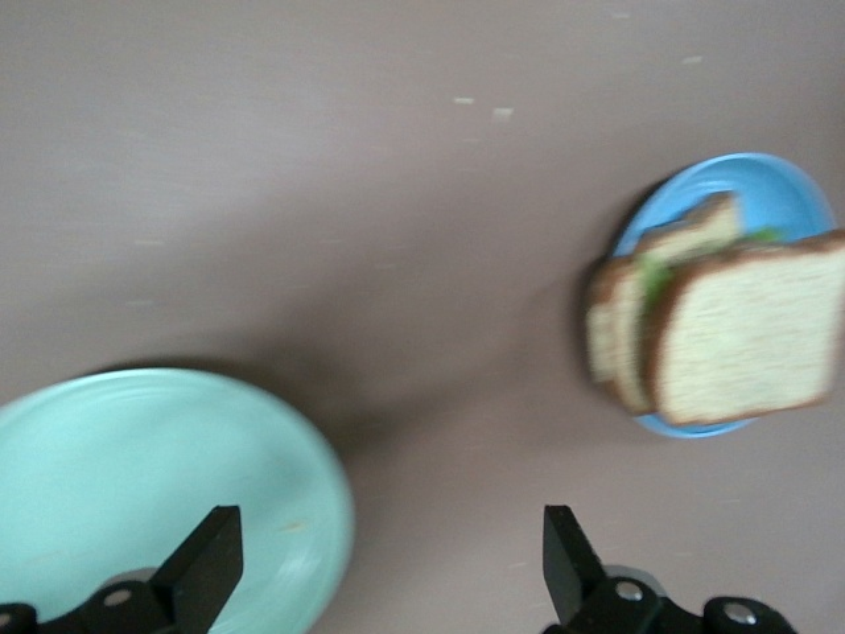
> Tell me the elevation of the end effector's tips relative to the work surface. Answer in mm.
I'd estimate 152 mm.
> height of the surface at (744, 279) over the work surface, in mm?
Its height is 79 mm.
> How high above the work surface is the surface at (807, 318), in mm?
Its height is 86 mm.
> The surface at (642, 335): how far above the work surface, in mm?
Its height is 55 mm.
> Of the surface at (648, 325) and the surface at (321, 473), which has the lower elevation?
The surface at (321, 473) is lower.
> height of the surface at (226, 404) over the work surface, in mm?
Its height is 16 mm.
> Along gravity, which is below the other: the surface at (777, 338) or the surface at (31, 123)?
The surface at (31, 123) is lower.
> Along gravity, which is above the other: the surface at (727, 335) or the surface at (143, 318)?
It's the surface at (727, 335).
